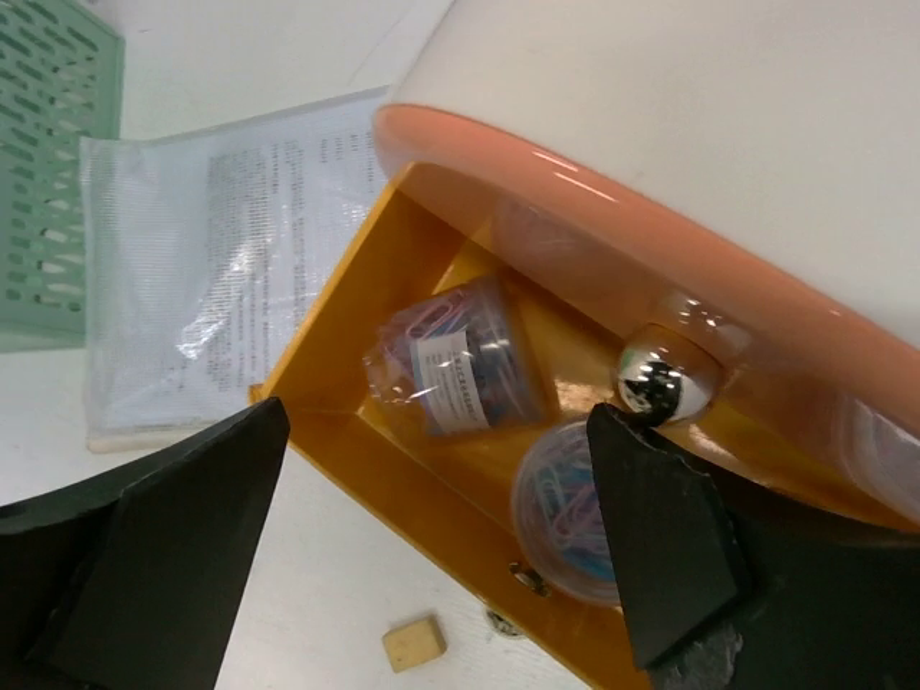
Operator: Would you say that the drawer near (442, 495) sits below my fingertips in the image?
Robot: Yes.
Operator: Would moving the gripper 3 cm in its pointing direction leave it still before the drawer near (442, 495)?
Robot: no
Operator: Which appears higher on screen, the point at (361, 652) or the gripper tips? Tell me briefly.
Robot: The gripper tips are higher in the picture.
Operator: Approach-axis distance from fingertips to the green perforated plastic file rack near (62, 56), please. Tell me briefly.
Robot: 34.0 cm forward.
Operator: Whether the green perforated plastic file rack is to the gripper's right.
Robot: no
